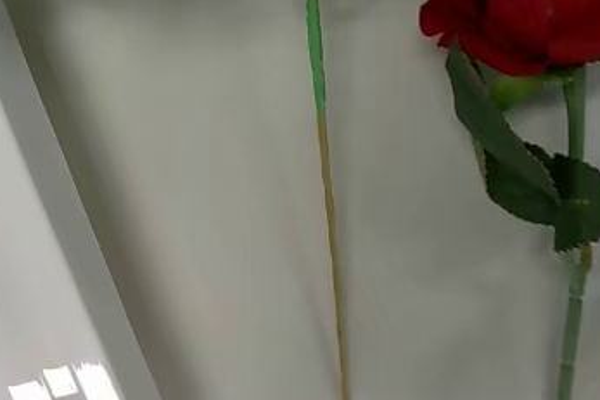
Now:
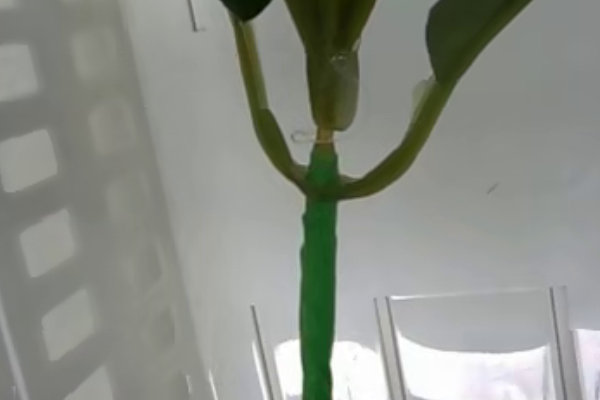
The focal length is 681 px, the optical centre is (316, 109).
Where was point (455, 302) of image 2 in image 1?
out of view
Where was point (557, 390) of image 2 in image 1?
out of view
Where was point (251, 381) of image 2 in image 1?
out of view
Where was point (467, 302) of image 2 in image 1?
out of view
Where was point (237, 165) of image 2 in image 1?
out of view
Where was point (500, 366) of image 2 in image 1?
out of view
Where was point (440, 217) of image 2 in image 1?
out of view
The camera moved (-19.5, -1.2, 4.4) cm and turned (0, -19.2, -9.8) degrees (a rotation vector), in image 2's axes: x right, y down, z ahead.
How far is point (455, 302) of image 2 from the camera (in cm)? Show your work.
In image 1: out of view, so can't triangulate
Depth by eye ≈ 23.4 cm
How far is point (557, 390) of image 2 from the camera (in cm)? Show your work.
In image 1: out of view, so can't triangulate
Depth by eye ≈ 23.1 cm
